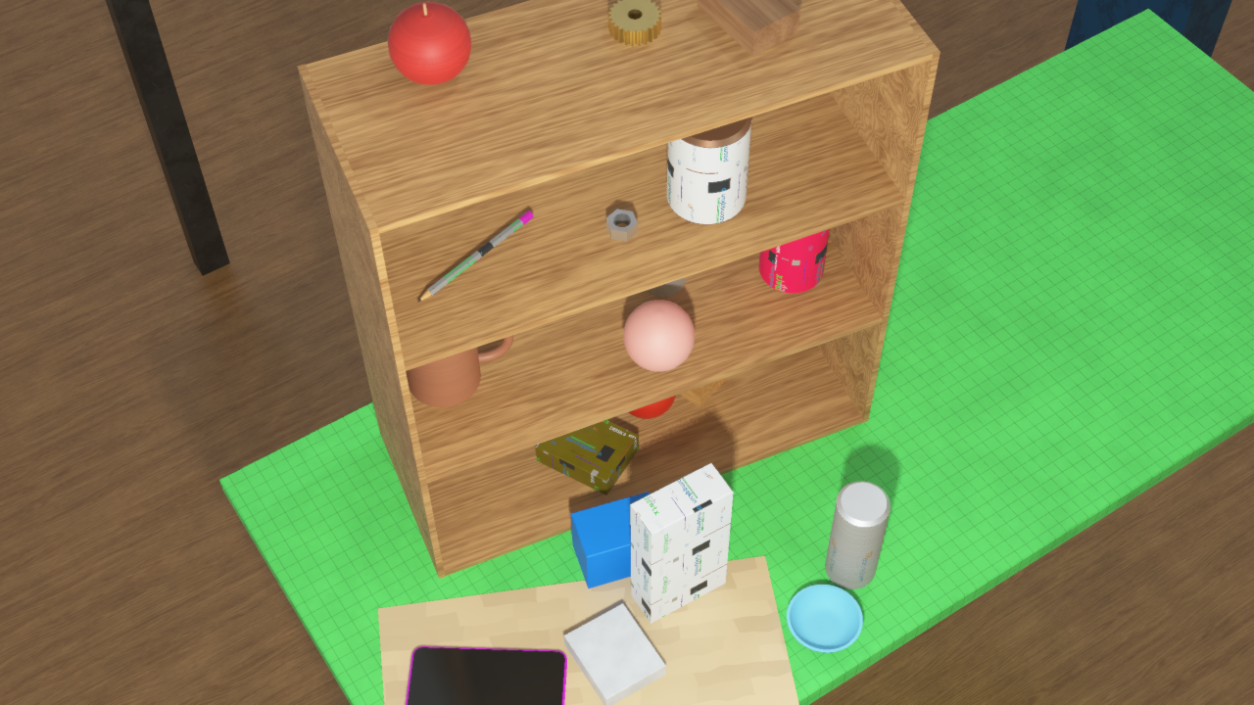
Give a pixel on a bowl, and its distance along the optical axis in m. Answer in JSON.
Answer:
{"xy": [824, 618], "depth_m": 1.688}

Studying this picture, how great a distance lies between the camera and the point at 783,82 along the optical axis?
1377mm

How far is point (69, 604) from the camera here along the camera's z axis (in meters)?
2.73

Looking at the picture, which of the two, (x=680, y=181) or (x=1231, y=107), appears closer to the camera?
(x=680, y=181)

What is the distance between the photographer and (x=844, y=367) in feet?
6.03

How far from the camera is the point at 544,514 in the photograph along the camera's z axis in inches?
69.36

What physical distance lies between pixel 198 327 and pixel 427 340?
174.3 cm

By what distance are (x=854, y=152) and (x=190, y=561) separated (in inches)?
63.85

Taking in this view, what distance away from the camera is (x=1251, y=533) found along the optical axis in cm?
279.3

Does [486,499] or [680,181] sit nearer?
[680,181]

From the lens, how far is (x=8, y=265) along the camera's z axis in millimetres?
3166

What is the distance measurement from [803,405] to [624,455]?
219mm

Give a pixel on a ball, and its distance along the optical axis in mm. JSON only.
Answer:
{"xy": [658, 335], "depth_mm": 1596}

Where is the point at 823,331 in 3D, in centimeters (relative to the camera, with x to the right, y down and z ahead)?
(20.0, -2.1, 167.8)

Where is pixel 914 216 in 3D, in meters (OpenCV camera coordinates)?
(0.353, -0.166, 2.022)

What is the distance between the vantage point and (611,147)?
1334 mm

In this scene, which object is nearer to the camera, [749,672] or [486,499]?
[749,672]

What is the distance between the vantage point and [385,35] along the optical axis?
11.639 feet

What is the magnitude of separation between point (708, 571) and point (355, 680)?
37.2 cm
